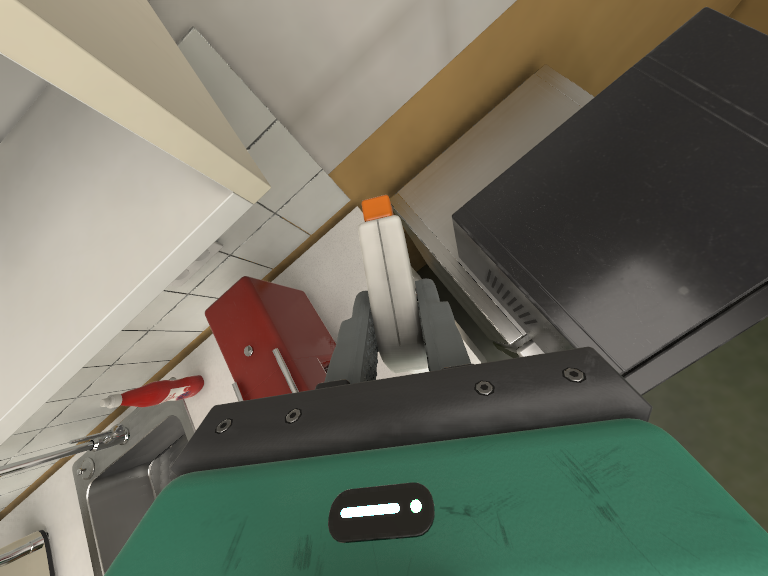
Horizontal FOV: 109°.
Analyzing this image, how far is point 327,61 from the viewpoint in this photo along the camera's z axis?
0.446m

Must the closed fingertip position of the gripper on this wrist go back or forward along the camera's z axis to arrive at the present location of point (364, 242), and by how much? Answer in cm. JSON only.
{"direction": "back", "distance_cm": 2.0}

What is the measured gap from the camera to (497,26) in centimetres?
58.3

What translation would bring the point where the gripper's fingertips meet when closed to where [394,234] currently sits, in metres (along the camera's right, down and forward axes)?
(-0.002, -0.035, -0.022)

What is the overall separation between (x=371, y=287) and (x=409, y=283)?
0.020m

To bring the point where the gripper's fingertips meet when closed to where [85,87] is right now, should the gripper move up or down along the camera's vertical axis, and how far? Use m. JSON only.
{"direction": "up", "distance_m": 0.084}

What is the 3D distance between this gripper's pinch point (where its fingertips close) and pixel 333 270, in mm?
606

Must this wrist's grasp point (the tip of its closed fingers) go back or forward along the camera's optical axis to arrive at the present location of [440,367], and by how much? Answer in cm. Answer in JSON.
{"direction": "back", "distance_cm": 7.1}

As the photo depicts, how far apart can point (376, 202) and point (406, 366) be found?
9.2 cm

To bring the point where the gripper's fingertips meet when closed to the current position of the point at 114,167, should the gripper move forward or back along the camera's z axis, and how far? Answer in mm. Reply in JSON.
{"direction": "forward", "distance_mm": 58}

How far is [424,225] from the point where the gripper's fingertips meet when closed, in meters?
0.625

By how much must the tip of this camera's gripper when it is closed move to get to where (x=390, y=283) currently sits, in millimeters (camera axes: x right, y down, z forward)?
(-4, -9, -26)

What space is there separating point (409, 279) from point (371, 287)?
0.020 m

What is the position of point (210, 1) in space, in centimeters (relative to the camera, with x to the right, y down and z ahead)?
(-20.5, -33.9, 32.2)

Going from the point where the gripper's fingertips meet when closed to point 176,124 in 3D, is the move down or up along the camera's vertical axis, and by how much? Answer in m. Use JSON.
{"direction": "up", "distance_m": 0.085}

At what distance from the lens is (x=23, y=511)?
0.979 meters

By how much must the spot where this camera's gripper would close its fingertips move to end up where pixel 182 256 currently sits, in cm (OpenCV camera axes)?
(-15.0, -2.9, 2.8)

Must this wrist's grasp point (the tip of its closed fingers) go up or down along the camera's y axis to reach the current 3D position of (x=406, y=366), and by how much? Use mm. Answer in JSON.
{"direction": "down", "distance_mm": 37}

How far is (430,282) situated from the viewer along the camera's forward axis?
0.151 m

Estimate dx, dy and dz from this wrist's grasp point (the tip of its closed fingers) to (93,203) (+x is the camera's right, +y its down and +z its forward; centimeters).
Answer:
(-24.6, -7.6, 5.9)
